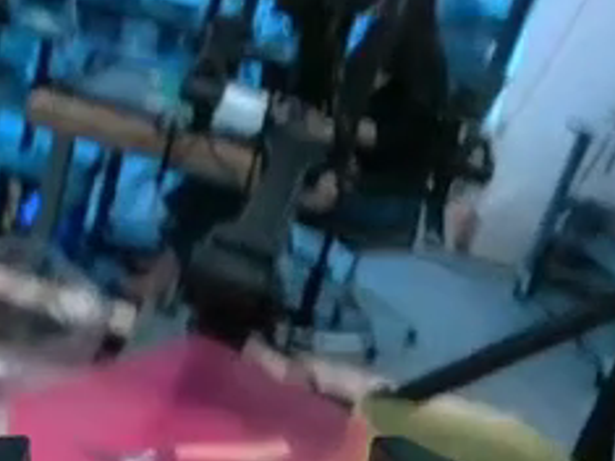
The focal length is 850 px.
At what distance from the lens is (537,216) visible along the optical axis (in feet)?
15.64

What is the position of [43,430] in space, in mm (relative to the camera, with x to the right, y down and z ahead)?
(-173, 131, 528)

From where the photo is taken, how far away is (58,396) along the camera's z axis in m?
0.59

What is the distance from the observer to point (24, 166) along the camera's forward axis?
2.61m

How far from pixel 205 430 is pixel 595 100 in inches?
169.53

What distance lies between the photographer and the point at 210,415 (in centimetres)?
74.6

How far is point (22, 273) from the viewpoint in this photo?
92.2 centimetres

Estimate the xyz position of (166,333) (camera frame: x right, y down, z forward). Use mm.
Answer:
(-145, 105, 856)

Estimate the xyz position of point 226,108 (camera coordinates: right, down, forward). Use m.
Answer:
(-0.200, -0.284, 2.042)

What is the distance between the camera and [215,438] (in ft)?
2.33

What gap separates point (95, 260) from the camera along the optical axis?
111.54 inches

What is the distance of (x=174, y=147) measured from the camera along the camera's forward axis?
6.552ft

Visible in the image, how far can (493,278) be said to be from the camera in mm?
4640
